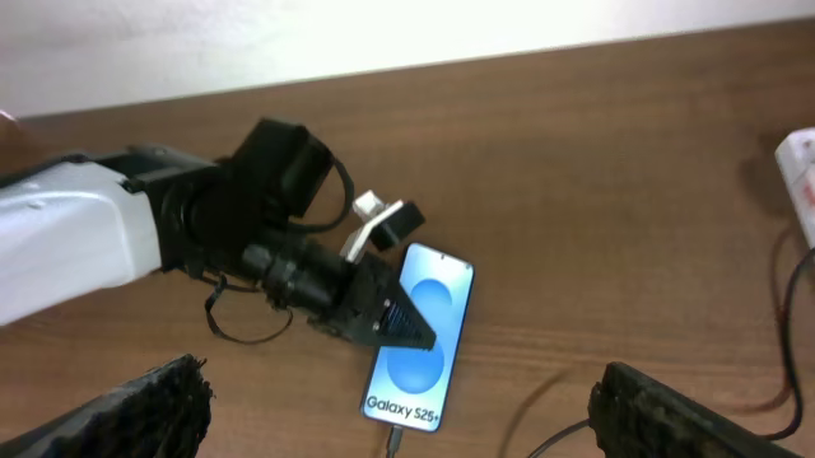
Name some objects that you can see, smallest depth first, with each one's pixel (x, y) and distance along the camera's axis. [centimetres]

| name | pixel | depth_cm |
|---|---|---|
| black charging cable | [785, 339] | 33.9 |
| white power strip | [795, 155] | 39.0 |

